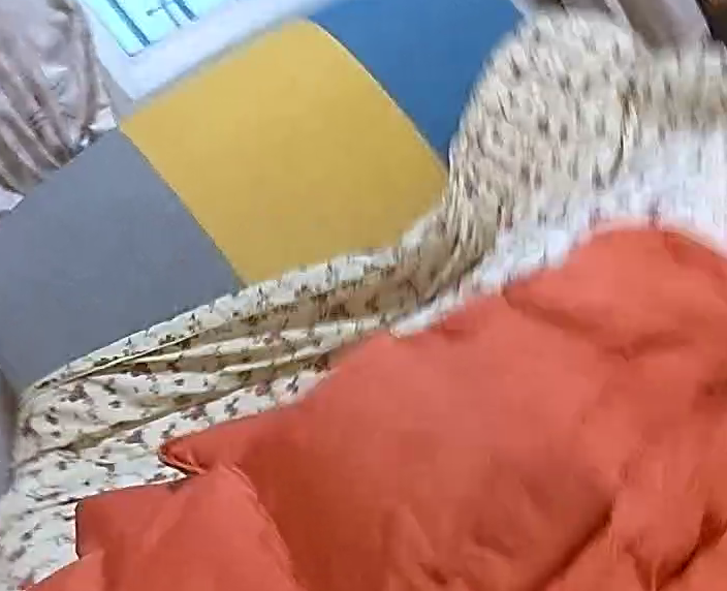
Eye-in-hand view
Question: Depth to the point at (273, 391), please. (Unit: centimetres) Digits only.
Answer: 90

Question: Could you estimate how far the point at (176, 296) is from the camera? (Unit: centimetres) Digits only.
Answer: 92

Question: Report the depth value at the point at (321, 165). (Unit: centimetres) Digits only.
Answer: 99

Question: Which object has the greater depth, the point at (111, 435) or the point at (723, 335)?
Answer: point at (111, 435)

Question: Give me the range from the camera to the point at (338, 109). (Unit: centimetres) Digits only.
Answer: 101

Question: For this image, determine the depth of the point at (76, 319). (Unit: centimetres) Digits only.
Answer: 89

